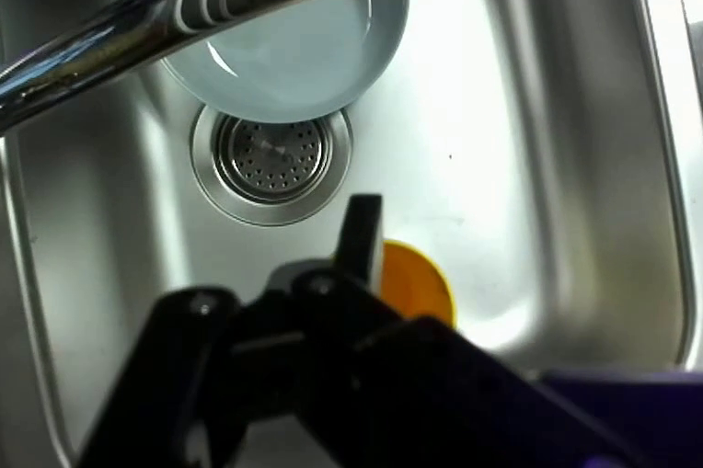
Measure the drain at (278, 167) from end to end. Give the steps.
Actual size ≈ 11.4 cm
Opposite edges: (193, 166), (346, 169)
Size in the image = √((346 − 193)² + (169 − 166)²) = 153 px
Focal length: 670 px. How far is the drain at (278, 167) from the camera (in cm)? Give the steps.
Depth = focal length × actual size / size in the image = 670 × 11.4 / 153 = 49.9 cm
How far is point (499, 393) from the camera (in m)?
0.08
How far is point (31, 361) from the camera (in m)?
0.35
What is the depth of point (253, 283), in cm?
50.4
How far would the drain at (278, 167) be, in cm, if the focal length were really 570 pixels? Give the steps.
Depth = focal length × actual size / size in the image = 570 × 11.4 / 153 = 42.5 cm
